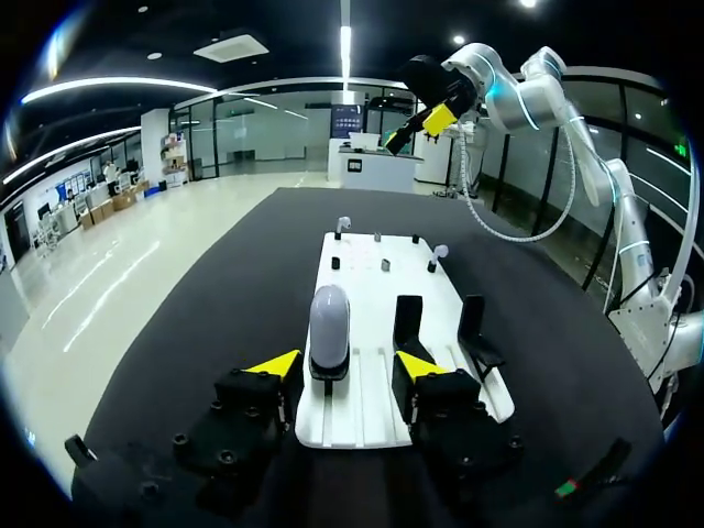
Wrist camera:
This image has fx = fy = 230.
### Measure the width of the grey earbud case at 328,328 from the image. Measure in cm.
2.2cm or so.

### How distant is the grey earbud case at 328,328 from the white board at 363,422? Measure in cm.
I'd say 6.5cm.

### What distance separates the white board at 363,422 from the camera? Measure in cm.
Depth: 12.0cm.

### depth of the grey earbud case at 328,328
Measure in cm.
It's about 12.8cm away.

